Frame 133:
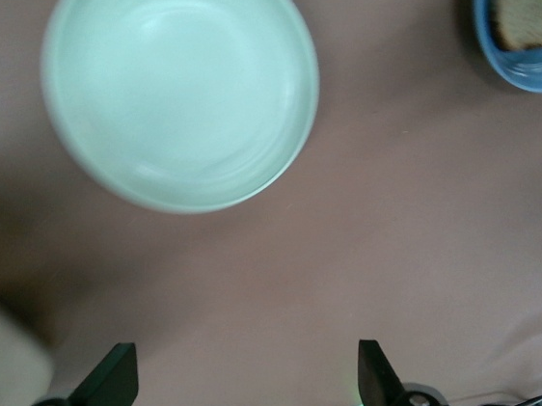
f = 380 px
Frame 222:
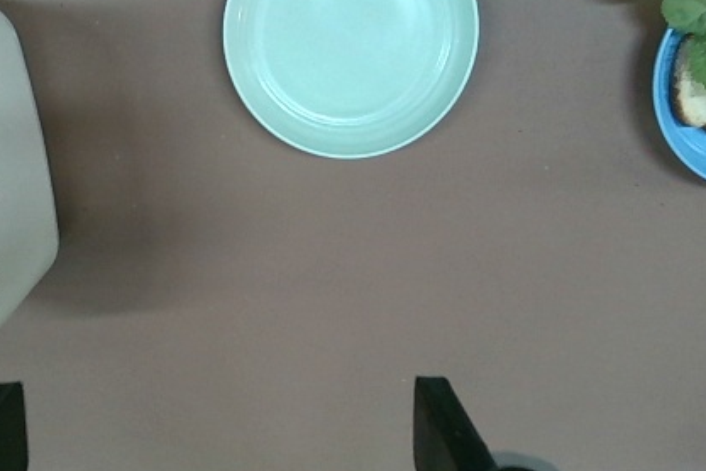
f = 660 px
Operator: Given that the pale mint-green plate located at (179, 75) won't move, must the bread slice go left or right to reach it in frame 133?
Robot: Left
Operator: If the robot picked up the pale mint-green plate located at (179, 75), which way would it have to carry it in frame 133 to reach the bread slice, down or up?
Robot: Up
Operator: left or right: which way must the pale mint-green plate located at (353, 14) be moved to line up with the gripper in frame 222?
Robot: Left
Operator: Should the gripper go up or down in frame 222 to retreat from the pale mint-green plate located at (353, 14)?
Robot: Down
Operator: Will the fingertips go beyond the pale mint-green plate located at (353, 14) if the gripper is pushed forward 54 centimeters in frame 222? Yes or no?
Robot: Yes
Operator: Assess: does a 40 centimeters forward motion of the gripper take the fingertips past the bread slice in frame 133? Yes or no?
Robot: Yes
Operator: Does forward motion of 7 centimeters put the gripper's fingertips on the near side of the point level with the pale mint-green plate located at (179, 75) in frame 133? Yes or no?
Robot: Yes
